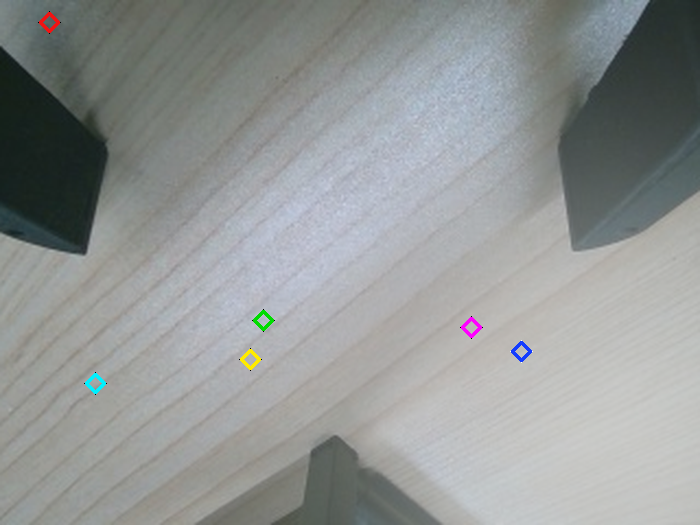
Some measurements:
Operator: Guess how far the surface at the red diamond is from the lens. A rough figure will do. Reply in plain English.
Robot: Around 104 mm.
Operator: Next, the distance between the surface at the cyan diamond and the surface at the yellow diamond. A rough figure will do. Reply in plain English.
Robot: I'd say 50 mm.
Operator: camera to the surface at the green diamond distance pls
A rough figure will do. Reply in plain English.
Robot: Looks like 134 mm.
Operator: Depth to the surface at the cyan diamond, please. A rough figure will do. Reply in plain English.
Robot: It's 149 mm away.
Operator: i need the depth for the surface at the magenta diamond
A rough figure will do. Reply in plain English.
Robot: About 130 mm from the camera.
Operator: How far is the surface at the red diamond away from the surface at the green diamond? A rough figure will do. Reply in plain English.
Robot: 83 mm or so.
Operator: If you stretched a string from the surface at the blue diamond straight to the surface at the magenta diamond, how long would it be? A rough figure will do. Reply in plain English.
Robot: I get 17 mm.
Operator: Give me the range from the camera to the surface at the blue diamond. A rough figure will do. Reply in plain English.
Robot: Its depth is about 132 mm.
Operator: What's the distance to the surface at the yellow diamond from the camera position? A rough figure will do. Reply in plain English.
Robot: Its depth is about 140 mm.
